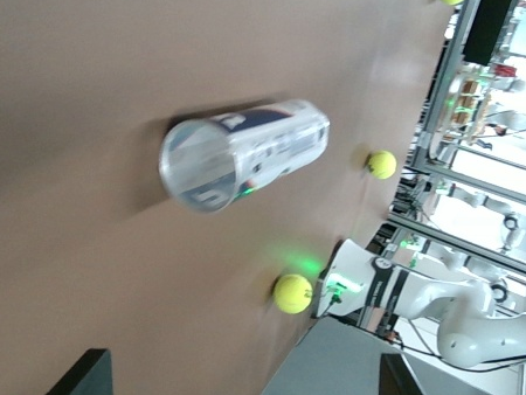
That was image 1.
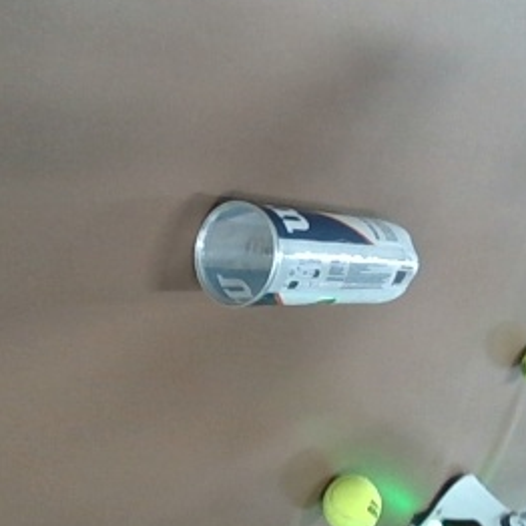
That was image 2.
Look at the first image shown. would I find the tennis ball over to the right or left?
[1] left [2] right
[2] right
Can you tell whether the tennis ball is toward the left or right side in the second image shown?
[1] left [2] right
[2] right
